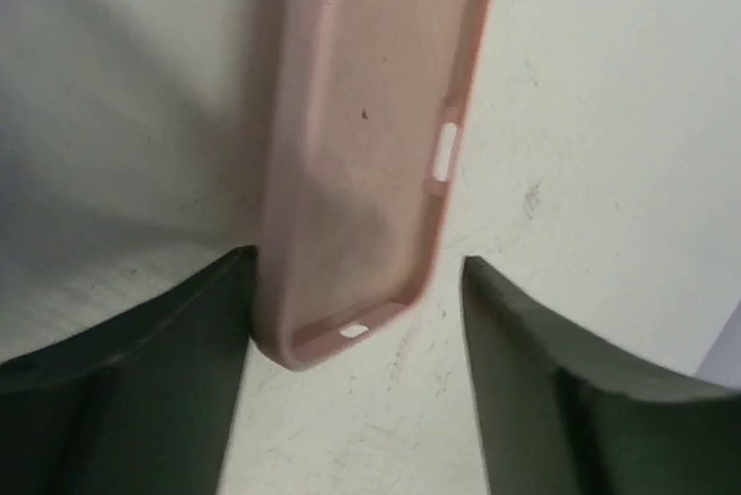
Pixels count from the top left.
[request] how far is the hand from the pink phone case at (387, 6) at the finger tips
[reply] 2.7 inches
